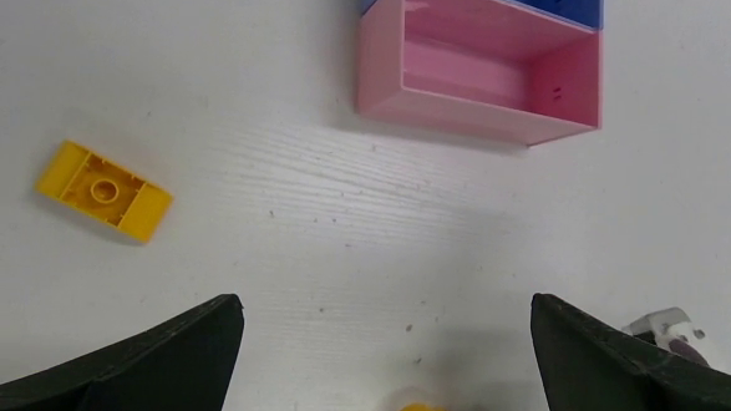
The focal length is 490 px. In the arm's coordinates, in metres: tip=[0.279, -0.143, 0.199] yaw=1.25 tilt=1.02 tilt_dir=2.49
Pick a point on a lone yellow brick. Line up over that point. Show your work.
Lone yellow brick: pixel (103, 191)
Going straight down, the gripper lands at: (260, 292)
Error right in the picture ≈ -0.089 m
Error up in the picture ≈ 0.058 m
Picture right, in the arm's axes = (cos(yaw), sin(yaw)) = (cos(1.25), sin(1.25)) = (0.315, 0.949)
Picture up, in the arm's axes = (-sin(yaw), cos(yaw)) = (-0.949, 0.315)
Move = error right * picture right + error up * picture up = -0.089 * (0.315, 0.949) + 0.058 * (-0.949, 0.315) = (-0.083, -0.066) m
New position = tip + move = (0.279, -0.143) + (-0.083, -0.066) = (0.196, -0.209) m
Length of the move = sqrt((-0.083)^2 + (-0.066)^2) = 0.106 m
Lined up before the move (within 0.02 m)? 0.106 >= 0.02, so no
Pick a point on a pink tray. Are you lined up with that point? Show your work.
Pink tray: pixel (480, 65)
Going straight down, the gripper lands at: (260, 292)
Error right in the picture ≈ 0.172 m
Error up in the picture ≈ 0.180 m
Picture right, in the arm's axes = (cos(yaw), sin(yaw)) = (cos(1.25), sin(1.25)) = (0.315, 0.949)
Picture up, in the arm's axes = (-sin(yaw), cos(yaw)) = (-0.949, 0.315)
Move = error right * picture right + error up * picture up = 0.172 * (0.315, 0.949) + 0.180 * (-0.949, 0.315) = (-0.117, 0.220) m
New position = tip + move = (0.279, -0.143) + (-0.117, 0.220) = (0.162, 0.077) m
Length of the move = sqrt((-0.117)^2 + 0.220^2) = 0.249 m
Lined up (within 0.02 m)? 0.249 >= 0.02, so no
